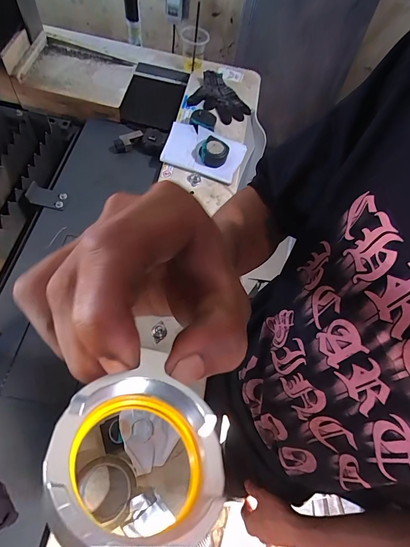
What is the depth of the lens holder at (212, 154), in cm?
85.8
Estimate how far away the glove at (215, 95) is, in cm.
98.5
